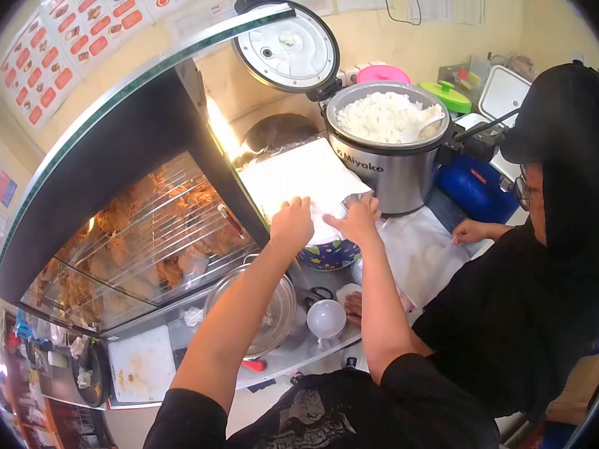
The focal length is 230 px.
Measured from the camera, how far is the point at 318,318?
582 millimetres

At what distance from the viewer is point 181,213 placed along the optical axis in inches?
20.86

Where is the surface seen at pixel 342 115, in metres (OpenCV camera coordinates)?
(0.136, -0.342, 0.659)

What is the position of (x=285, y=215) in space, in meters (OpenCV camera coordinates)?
(-0.027, -0.018, 0.447)

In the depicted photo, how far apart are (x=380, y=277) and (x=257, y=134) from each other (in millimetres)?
649

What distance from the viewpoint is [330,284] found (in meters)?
0.669

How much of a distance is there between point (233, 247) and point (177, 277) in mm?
186

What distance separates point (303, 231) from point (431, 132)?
47.6cm

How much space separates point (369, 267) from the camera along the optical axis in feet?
1.341

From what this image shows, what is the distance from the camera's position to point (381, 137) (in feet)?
2.177

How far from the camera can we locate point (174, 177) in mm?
454

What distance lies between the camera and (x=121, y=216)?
1.216 feet

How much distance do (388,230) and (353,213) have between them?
0.325 metres

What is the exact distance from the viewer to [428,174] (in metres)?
0.621

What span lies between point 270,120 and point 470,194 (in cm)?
74.4

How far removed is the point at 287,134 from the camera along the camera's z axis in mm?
799

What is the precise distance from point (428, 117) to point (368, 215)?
39.0 cm

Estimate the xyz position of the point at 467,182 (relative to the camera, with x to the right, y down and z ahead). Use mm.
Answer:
(535, -133, 586)
